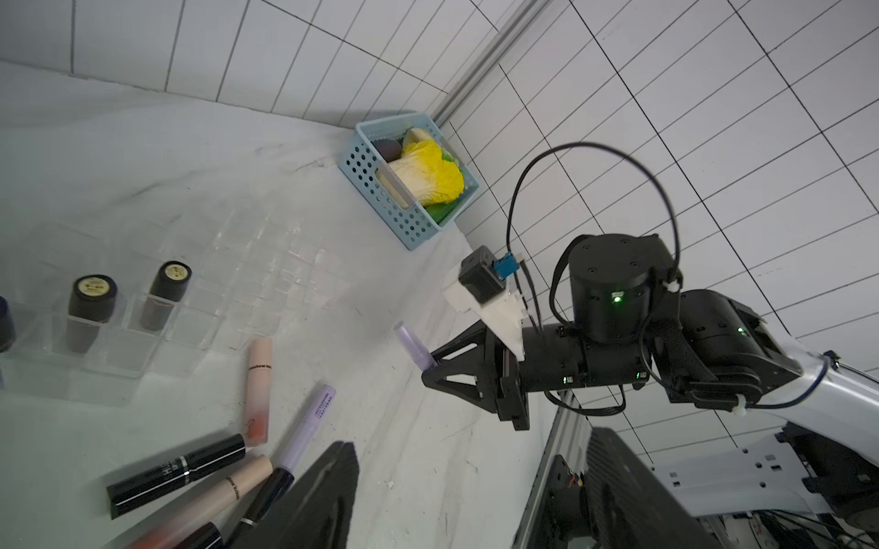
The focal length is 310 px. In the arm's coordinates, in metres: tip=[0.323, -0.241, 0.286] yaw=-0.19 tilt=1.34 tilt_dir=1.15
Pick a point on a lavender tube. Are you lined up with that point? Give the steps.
Lavender tube: pixel (413, 346)
Going straight down, the gripper lands at: (211, 536)
Offset right in the image ~ 0.084 m
Offset up in the image ~ 0.137 m
Image right, in the arm's axes = (cos(yaw), sin(yaw)) = (cos(-0.19), sin(-0.19)) = (0.982, -0.189)
Image up, in the arm's axes = (-sin(yaw), cos(yaw)) = (0.189, 0.982)
Move = offset right * image right + offset up * image up = 0.084 * (0.982, -0.189) + 0.137 * (0.189, 0.982) = (0.108, 0.119) m
New position = tip + move = (0.323, -0.241) + (0.108, 0.119) = (0.431, -0.122) m
Length of the move = sqrt(0.108**2 + 0.119**2) = 0.161 m
Lined up (within 0.02 m)? 0.161 >= 0.02, so no
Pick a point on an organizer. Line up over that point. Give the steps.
Organizer: pixel (252, 256)
Going straight down, the gripper lands at: (211, 536)
Offset right in the image ~ -0.072 m (measured parallel to the ground, though from here the point appears right of the landing spot)
Offset up in the image ~ 0.232 m
Image right, in the arm's axes = (cos(yaw), sin(yaw)) = (cos(-0.19), sin(-0.19)) = (0.982, -0.189)
Image up, in the arm's axes = (-sin(yaw), cos(yaw)) = (0.189, 0.982)
Move = offset right * image right + offset up * image up = -0.072 * (0.982, -0.189) + 0.232 * (0.189, 0.982) = (-0.027, 0.241) m
New position = tip + move = (0.323, -0.241) + (-0.027, 0.241) = (0.296, 0.000) m
Length of the move = sqrt((-0.027)**2 + 0.241**2) = 0.243 m
Lined up to begin with (within 0.02 m)? 0.243 >= 0.02, so no
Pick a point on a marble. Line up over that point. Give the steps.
Marble: pixel (111, 153)
Going straight down, the gripper lands at: (211, 536)
Offset right in the image ~ -0.216 m
Offset up in the image ~ 0.259 m
Image right, in the arm's axes = (cos(yaw), sin(yaw)) = (cos(-0.19), sin(-0.19)) = (0.982, -0.189)
Image up, in the arm's axes = (-sin(yaw), cos(yaw)) = (0.189, 0.982)
Move = offset right * image right + offset up * image up = -0.216 * (0.982, -0.189) + 0.259 * (0.189, 0.982) = (-0.163, 0.295) m
New position = tip + move = (0.323, -0.241) + (-0.163, 0.295) = (0.160, 0.054) m
Length of the move = sqrt((-0.163)**2 + 0.295**2) = 0.337 m
Lined up to begin with (within 0.02 m)? 0.337 >= 0.02, so no
